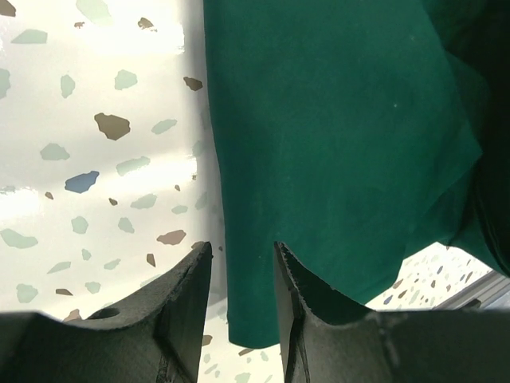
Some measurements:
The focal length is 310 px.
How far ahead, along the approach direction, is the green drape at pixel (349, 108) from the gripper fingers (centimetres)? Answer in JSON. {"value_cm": 12.1}
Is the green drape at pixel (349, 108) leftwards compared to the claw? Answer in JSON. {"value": false}
